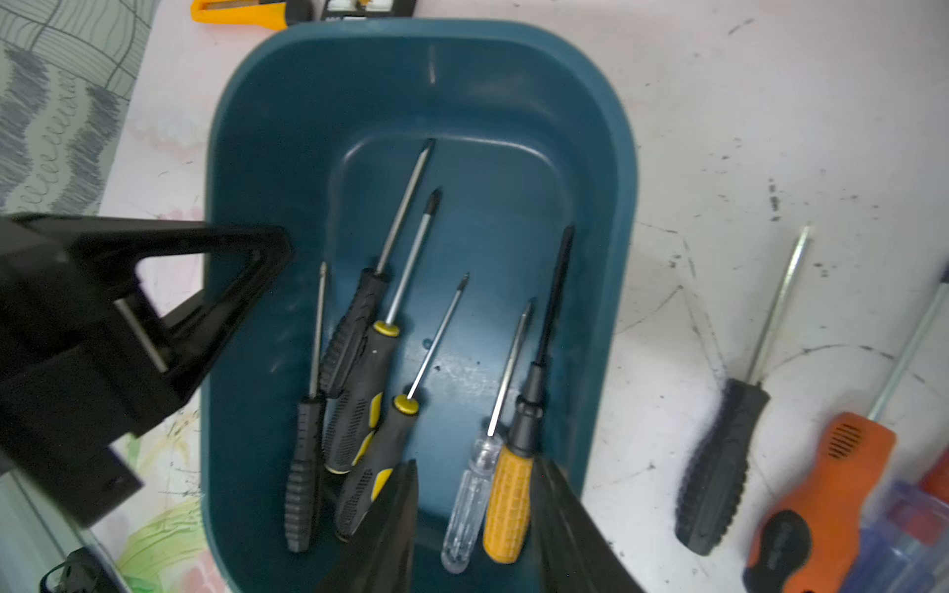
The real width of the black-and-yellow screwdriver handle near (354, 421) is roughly 0.023 metres.
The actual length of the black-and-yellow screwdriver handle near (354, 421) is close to 0.087 metres.
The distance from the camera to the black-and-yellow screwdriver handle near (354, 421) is 0.182 metres.
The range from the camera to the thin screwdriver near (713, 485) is 0.143 metres.
